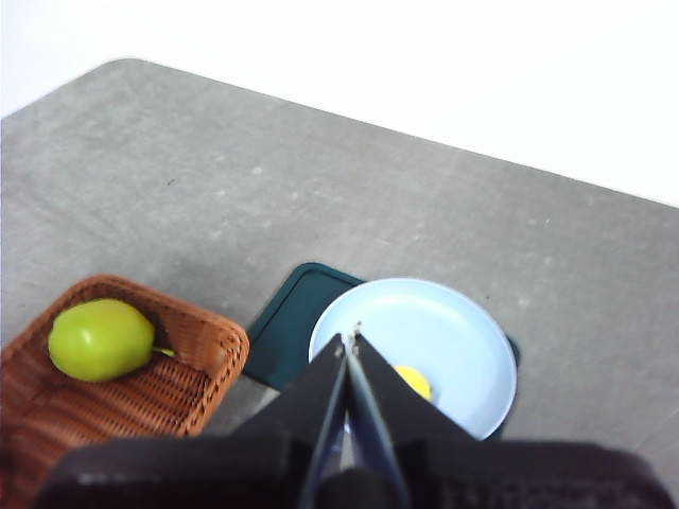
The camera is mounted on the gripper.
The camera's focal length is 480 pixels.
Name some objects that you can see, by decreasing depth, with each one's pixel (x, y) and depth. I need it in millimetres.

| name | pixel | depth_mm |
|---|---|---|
| dark green tray | [279, 337] | 499 |
| light blue plate | [468, 363] | 481 |
| brown woven basket | [45, 414] | 425 |
| green pear | [107, 338] | 411 |

